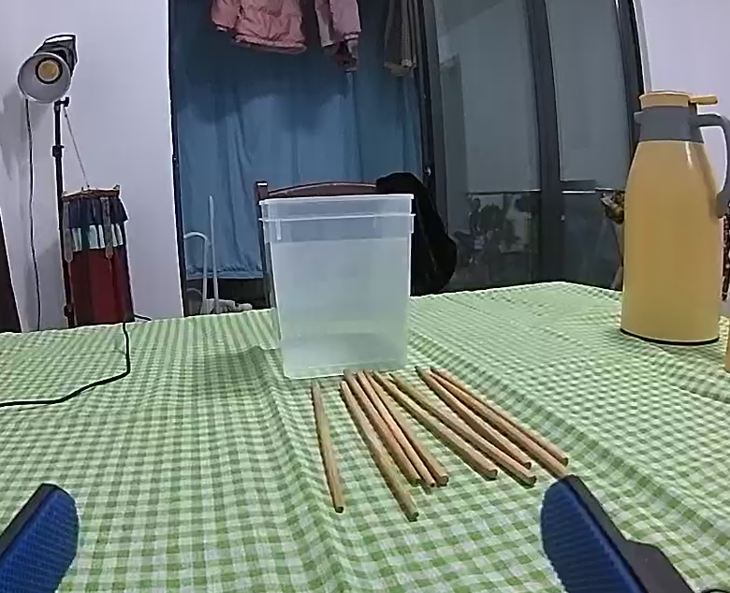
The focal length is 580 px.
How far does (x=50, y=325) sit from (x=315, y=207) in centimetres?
163.6

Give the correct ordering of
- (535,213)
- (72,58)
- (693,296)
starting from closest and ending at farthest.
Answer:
(693,296)
(72,58)
(535,213)

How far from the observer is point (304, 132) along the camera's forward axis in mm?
3345

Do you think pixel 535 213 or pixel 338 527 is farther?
pixel 535 213

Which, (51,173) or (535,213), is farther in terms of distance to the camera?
(535,213)

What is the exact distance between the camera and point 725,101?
244.7 centimetres

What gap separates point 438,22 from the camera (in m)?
2.379

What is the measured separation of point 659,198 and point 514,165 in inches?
80.75

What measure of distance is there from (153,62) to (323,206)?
5.802 feet

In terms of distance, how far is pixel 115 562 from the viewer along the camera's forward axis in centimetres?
24.7

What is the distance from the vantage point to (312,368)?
562 millimetres

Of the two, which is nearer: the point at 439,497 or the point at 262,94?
the point at 439,497

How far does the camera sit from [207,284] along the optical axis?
3230 mm

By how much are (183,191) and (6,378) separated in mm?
2838

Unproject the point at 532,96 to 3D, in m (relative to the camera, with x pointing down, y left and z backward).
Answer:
(-0.946, -0.809, -2.544)

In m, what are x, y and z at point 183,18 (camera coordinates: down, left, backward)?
(-1.593, 0.985, -2.877)

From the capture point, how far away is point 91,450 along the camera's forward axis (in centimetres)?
38.0

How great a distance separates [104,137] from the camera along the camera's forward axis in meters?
1.868

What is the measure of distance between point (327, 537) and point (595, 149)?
282.2cm

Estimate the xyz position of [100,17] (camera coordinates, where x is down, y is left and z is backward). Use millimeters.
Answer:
(-1062, 955, -1805)

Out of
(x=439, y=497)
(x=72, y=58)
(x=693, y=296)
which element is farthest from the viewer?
(x=72, y=58)

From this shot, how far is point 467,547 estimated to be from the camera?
26.7 cm

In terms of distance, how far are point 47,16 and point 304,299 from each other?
1925mm
